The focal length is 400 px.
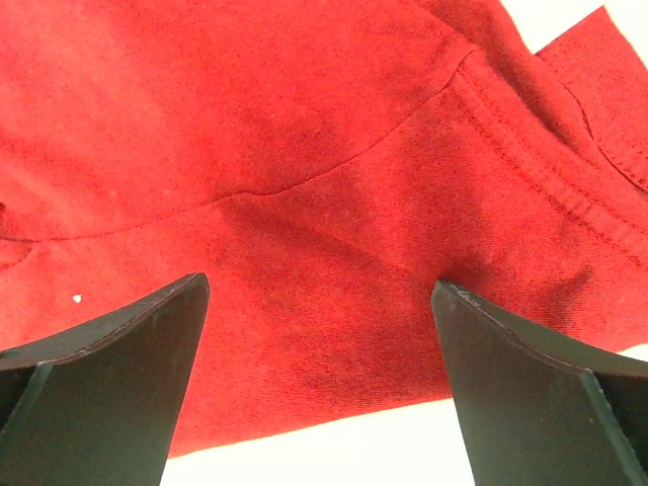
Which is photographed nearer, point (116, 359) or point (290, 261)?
point (116, 359)

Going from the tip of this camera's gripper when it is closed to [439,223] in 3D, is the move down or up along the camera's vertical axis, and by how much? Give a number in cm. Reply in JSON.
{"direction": "up", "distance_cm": 2.5}

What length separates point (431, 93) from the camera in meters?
0.138

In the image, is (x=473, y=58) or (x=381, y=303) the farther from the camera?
(x=381, y=303)

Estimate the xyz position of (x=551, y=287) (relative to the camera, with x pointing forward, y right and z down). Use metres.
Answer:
(0.134, 0.077, 0.015)

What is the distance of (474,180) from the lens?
13.8cm

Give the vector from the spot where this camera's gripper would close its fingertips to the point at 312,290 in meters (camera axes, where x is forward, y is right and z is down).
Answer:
(0.009, -0.002, 0.001)

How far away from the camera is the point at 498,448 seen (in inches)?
3.73

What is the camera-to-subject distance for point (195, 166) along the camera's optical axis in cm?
15.9

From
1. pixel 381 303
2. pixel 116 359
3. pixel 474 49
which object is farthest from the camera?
pixel 381 303

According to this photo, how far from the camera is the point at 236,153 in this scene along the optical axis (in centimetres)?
15.4

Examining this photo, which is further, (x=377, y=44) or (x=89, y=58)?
(x=89, y=58)

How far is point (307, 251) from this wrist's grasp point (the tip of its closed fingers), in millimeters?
17

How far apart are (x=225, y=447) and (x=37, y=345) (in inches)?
4.86

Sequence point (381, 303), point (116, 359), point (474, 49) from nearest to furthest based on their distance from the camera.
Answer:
1. point (116, 359)
2. point (474, 49)
3. point (381, 303)

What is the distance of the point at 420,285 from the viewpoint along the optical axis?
0.495ft

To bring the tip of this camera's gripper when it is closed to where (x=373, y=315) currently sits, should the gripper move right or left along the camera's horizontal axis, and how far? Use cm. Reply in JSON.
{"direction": "right", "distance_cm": 2.1}

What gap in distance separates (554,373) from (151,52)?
167 millimetres

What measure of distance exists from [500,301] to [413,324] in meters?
0.033

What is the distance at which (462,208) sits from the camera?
0.140 m

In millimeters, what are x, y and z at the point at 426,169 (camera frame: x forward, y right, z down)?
(142, 36, -26)

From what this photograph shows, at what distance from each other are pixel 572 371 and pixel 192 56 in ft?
0.509

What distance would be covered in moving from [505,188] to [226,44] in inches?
4.48

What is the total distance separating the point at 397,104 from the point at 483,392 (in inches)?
3.83

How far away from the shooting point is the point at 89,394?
0.077 m

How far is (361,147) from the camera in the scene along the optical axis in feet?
0.480

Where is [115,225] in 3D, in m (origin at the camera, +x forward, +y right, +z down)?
(0.170, -0.091, -0.007)
